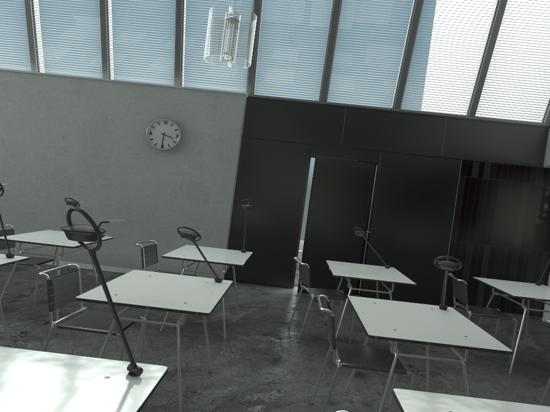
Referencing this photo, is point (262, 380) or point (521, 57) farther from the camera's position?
point (521, 57)

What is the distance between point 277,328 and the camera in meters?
4.56

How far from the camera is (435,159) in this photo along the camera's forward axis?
6366mm

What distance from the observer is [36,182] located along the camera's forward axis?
6.35m

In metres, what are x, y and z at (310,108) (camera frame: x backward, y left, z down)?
(-6.41, -0.48, -1.31)

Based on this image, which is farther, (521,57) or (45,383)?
(521,57)

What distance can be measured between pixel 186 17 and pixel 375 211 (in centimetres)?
357

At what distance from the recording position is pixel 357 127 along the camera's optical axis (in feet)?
20.9

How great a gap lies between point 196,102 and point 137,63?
39.3 inches

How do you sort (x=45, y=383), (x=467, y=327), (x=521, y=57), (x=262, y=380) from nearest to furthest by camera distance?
(x=45, y=383) < (x=467, y=327) < (x=262, y=380) < (x=521, y=57)

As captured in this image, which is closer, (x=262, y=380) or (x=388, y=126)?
(x=262, y=380)

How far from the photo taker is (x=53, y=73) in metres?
6.32

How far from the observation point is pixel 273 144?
645 cm

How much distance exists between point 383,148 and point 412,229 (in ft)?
3.82

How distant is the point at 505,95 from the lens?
6.24 meters

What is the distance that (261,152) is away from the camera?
6.45 metres

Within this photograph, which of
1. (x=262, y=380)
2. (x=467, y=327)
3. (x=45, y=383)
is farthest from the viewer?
(x=262, y=380)

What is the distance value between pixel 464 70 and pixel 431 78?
1.39 ft

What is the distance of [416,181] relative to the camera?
6380mm

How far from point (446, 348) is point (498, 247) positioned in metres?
2.43

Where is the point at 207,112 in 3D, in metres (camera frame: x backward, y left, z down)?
(-6.26, 0.89, -1.23)

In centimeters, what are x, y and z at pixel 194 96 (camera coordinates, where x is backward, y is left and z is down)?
(-627, 106, -145)

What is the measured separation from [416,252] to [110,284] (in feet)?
15.1
